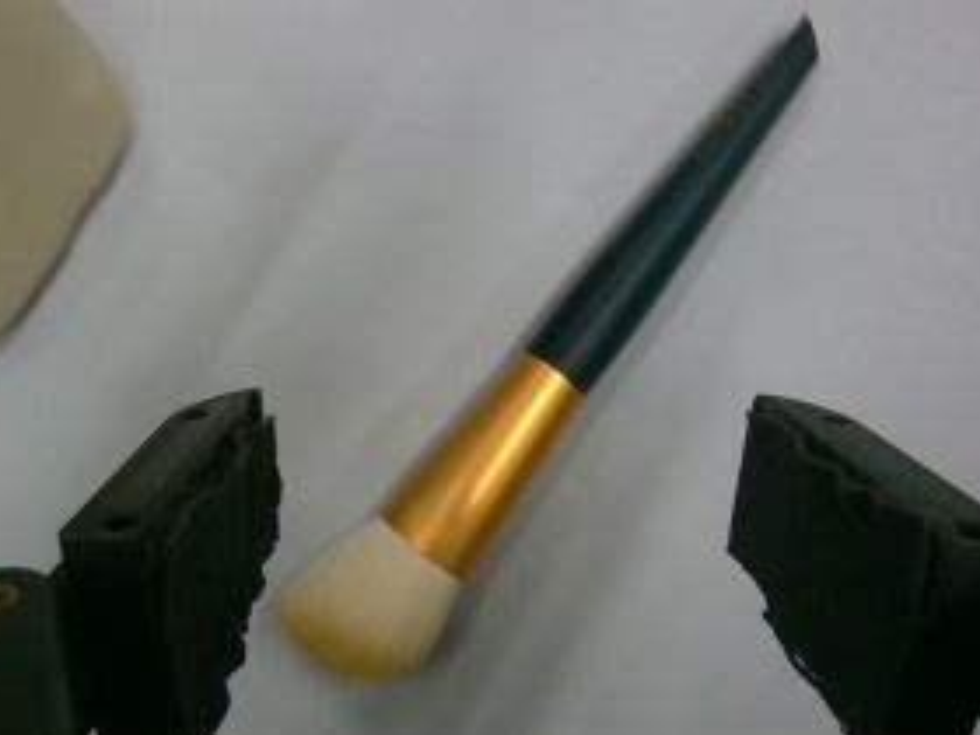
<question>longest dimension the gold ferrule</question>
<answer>4.5 cm</answer>
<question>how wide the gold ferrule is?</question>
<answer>1.9 cm</answer>
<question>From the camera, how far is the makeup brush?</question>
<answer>14.9 cm</answer>
